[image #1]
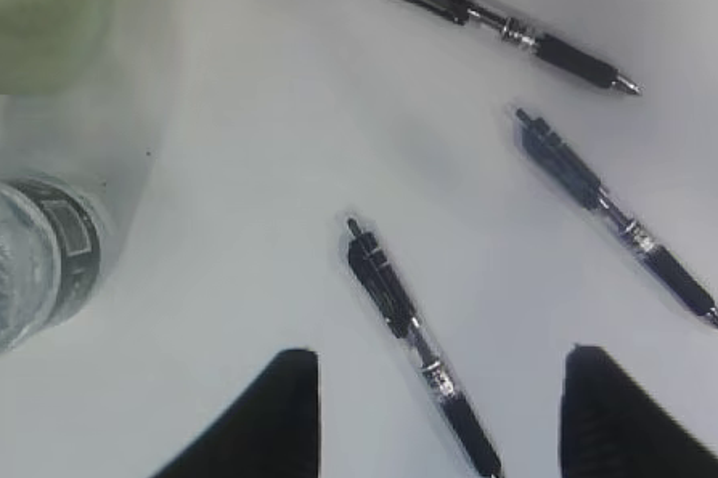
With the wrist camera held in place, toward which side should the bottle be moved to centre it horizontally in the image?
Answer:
Right.
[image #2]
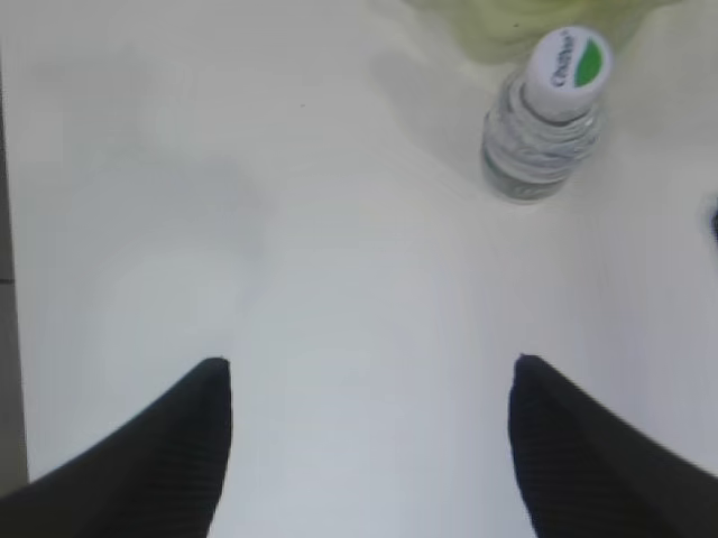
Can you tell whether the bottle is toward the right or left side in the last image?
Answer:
Right.
